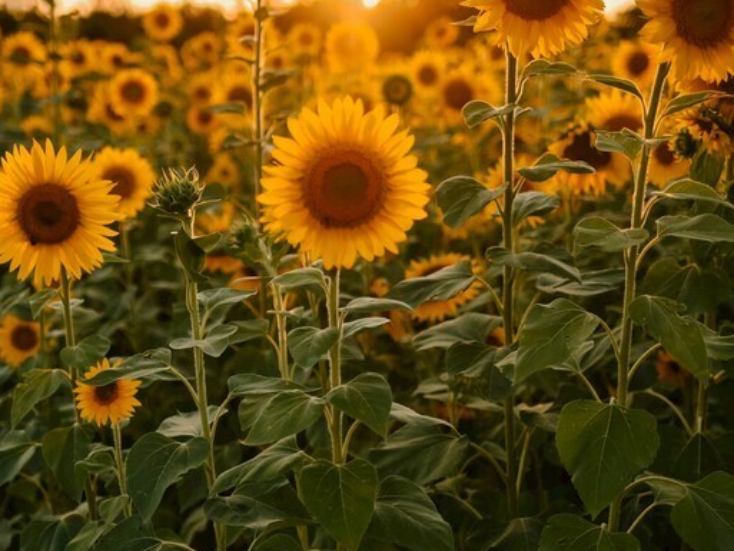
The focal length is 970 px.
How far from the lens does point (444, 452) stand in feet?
7.34

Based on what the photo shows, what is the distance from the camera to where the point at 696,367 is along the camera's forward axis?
1.74 m

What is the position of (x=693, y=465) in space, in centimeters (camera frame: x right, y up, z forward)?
(74, -43, 226)

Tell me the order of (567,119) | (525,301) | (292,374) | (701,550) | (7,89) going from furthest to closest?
(7,89) → (567,119) → (525,301) → (292,374) → (701,550)

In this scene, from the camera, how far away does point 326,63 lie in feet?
24.3

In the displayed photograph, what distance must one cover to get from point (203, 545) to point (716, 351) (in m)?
1.96

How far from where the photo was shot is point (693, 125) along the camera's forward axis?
2.48 metres

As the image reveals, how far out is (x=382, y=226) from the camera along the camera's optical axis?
1.98 meters

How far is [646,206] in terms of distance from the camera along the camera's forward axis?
202cm

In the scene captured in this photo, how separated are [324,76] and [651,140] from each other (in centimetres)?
614

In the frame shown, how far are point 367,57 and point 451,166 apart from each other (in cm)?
199

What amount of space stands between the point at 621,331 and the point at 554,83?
4012mm

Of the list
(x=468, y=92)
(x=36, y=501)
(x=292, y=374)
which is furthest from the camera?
(x=468, y=92)

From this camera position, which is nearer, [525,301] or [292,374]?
[292,374]

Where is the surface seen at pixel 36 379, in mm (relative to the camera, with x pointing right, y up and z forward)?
(-786, -248, 2271)

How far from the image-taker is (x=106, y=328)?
2564 mm

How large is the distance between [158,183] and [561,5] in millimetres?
971

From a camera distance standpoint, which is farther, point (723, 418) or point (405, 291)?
point (723, 418)

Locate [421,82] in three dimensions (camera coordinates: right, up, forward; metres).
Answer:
(0.37, 1.33, 6.69)

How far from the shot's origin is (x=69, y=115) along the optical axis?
6.54 m

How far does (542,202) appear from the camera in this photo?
2149 millimetres

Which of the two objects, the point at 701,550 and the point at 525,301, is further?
the point at 525,301

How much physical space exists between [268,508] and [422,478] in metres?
0.40
